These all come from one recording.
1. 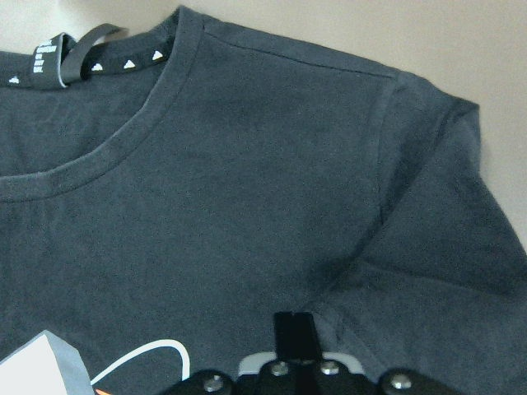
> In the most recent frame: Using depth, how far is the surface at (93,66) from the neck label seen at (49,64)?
25 millimetres
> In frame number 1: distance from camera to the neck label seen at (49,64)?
231 millimetres
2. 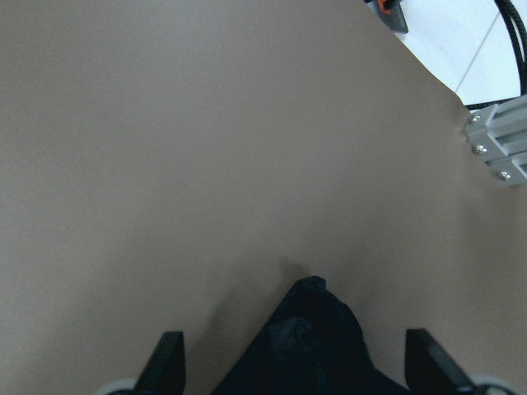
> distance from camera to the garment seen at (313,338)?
197 millimetres
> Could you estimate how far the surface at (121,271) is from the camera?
201 millimetres
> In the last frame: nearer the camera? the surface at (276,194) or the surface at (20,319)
the surface at (20,319)
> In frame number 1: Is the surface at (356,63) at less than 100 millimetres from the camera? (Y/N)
N
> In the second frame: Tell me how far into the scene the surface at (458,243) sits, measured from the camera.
307 millimetres
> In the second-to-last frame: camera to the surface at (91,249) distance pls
216 millimetres
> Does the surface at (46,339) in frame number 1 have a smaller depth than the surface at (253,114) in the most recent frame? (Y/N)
Y
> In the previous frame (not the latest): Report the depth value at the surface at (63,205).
221 millimetres
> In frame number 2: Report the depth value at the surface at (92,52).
222 millimetres
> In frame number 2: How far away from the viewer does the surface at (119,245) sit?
204 millimetres
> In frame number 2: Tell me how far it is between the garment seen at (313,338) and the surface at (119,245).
112 millimetres
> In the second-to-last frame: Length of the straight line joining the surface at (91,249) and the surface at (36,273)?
33 millimetres
